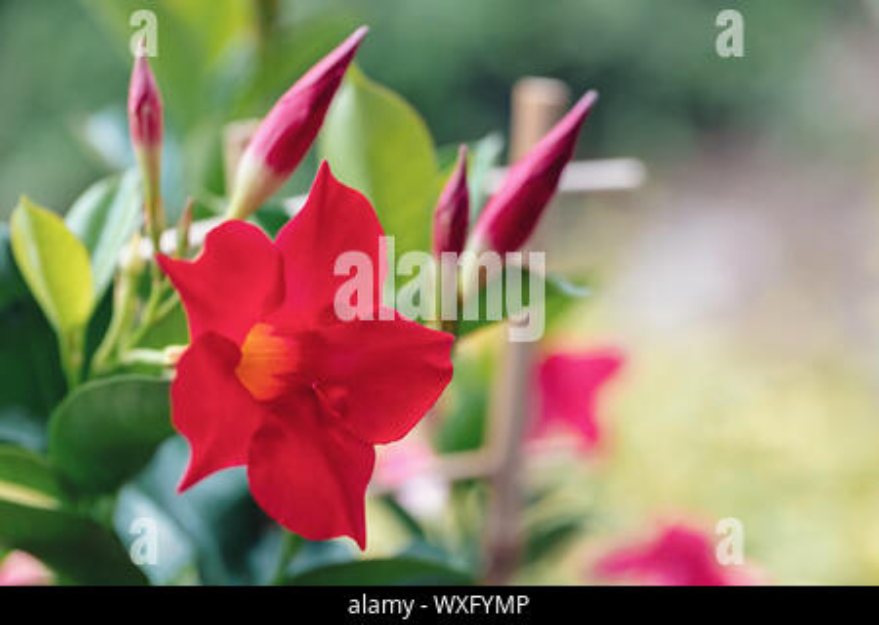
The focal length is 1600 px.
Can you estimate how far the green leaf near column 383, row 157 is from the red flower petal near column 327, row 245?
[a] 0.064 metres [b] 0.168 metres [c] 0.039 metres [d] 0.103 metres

a

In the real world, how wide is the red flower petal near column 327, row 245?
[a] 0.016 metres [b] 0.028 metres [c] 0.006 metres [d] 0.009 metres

b

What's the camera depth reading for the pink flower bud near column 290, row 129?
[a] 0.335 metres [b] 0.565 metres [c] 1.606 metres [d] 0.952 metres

a

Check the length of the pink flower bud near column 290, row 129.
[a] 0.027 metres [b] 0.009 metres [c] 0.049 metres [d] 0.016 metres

c

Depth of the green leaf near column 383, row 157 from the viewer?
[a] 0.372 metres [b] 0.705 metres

a

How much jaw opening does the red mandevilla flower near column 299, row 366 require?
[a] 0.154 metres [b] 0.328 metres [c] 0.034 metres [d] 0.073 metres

d

